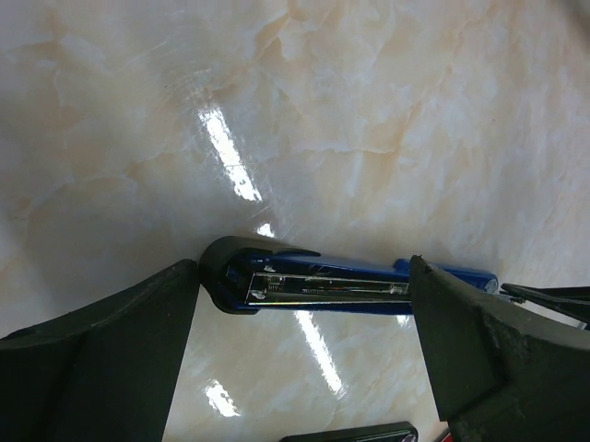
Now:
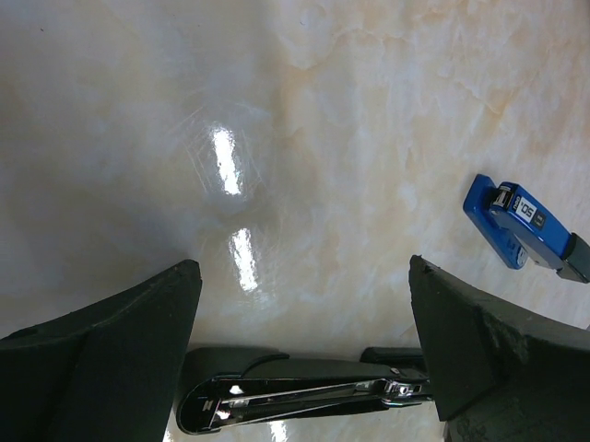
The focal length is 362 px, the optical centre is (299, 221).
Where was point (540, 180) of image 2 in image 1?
[492, 184]
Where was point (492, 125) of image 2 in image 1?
[386, 168]
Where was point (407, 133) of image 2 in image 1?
hidden
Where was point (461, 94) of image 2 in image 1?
[313, 162]
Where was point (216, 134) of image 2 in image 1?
out of view
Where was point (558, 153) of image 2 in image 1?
[513, 141]
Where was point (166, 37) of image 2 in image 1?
out of view
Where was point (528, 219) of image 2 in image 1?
hidden
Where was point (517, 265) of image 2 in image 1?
hidden
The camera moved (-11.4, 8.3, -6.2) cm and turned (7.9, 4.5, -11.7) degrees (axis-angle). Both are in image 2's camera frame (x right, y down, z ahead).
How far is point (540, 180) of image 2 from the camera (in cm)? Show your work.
Match in image 1: (492, 184)
Lens distortion: small
Corrected for the turn = (492, 184) rotated by (-7.9, -4.5, 11.7) degrees = (456, 270)
Shift in y = 270 − 180 = 90 px
Pixels from centre = 270 − 221 = 49 px
Depth = (focal length × move down − pixels from centre × move ahead) ÷ shift = (362 × 8.3 − 49 × (-6.2)) ÷ 90 = (3004.6 − (-303.8)) ÷ 90 = 3308.4 ÷ 90 = 36.8 cm
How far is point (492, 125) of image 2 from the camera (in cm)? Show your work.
Match in image 1: (386, 168)
Lens distortion: small
Corrected for the turn = (386, 168) rotated by (-7.9, -4.5, 11.7) degrees = (360, 234)
Shift in x = 360 − 492 = -132 px
Pixels from centre = 360 − 299 = 61 px
Depth = (focal length × move right − pixels from centre × move ahead) ÷ shift = (362 × (-11.4) − 61 × (-6.2)) ÷ (-132) = (-4126.8 − (-378.2)) ÷ (-132) = -3748.6 ÷ (-132) = 28.4 cm
